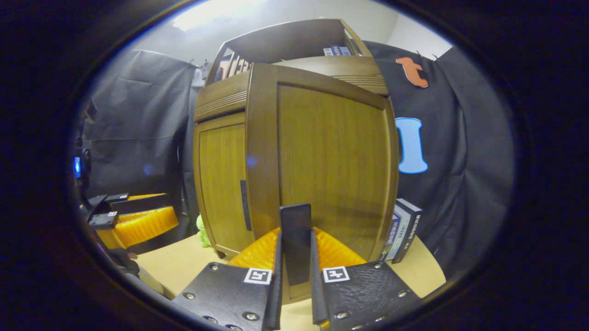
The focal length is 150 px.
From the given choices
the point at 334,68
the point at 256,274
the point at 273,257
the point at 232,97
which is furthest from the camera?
the point at 232,97

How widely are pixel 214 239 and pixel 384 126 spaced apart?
625 millimetres

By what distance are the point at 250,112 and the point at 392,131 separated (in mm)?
263

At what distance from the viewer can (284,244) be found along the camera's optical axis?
0.385 ft

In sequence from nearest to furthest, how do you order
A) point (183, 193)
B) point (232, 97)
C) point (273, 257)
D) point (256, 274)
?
point (256, 274), point (273, 257), point (232, 97), point (183, 193)

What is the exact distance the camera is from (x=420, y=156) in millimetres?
525

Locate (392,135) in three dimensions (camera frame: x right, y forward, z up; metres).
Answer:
(0.193, 0.243, 0.076)

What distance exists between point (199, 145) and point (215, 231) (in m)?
0.329

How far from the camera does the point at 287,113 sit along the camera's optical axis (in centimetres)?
15.1

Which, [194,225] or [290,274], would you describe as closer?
[290,274]

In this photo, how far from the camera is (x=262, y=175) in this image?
0.478 ft

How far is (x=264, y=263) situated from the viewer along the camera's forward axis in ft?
0.256

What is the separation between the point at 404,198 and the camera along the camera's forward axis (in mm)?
573

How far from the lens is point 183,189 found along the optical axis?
0.769 meters

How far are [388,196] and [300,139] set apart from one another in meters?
0.234

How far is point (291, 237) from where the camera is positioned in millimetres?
120

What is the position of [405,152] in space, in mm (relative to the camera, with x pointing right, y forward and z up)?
(518, 552, 89)

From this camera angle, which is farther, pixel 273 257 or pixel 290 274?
pixel 290 274

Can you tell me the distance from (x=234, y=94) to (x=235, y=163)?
0.714ft

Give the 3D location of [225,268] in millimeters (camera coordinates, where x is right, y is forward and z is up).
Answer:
(-41, 61, -66)

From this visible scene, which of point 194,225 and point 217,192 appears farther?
point 194,225

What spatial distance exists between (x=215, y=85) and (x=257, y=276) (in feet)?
1.745

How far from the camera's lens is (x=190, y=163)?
0.747 m
